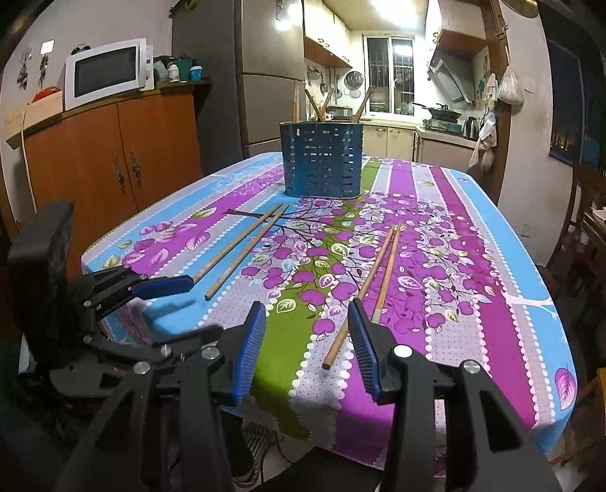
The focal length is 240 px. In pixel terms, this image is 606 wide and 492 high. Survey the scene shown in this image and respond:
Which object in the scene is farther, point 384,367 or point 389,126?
point 389,126

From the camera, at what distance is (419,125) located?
2.498 metres

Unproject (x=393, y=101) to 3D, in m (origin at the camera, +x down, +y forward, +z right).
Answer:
(-2.216, 2.969, 1.370)

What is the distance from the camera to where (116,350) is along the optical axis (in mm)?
106

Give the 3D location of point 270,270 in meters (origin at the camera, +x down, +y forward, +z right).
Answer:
(0.027, 0.264, -0.037)

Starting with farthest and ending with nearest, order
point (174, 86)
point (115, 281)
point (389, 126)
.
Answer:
1. point (389, 126)
2. point (174, 86)
3. point (115, 281)

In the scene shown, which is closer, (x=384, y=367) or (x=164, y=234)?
(x=384, y=367)

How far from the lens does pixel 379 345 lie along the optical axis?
3.21 inches

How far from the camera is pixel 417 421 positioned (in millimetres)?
45

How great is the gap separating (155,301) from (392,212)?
1.210ft

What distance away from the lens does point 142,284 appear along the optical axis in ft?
0.564

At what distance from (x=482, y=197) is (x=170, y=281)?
2.078ft

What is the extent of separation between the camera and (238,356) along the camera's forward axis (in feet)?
0.250

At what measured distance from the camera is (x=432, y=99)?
2.540 metres

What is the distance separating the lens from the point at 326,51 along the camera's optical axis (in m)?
1.949

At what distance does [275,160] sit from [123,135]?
63.2 centimetres

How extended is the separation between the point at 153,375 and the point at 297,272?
20.4 centimetres

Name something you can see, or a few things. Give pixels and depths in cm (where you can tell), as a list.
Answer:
- fridge (266, 91): 98.8 cm
- table (520, 272)
- blue slotted utensil holder (323, 161): 39.8 cm
- orange cabinet (111, 161): 64.2 cm
- microwave (105, 72)
